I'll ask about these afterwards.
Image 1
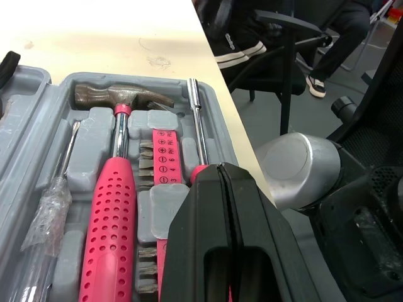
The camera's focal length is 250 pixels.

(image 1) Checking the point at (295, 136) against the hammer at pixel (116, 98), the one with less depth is the hammer at pixel (116, 98).
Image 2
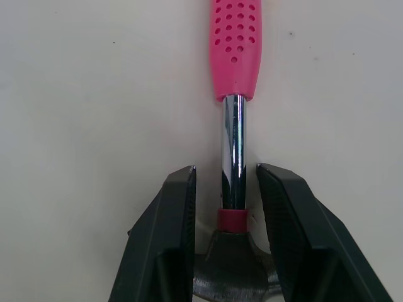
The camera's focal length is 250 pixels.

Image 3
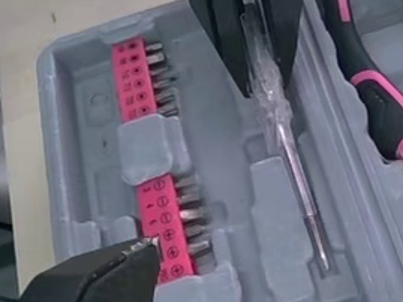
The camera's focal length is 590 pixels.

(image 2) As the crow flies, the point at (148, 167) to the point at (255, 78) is 2 inches.
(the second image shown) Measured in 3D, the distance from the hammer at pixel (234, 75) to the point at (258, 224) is 2 inches.
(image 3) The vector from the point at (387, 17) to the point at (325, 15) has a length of 1 inch.
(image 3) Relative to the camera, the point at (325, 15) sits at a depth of 11 inches.
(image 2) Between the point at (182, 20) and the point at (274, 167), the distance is 3 inches.
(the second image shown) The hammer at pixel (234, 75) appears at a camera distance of 4 inches.
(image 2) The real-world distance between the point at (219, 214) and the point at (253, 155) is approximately 1 inch.
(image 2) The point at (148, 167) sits 4 inches from the camera.
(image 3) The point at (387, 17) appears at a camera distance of 11 inches.
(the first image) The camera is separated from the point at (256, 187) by 3 inches.
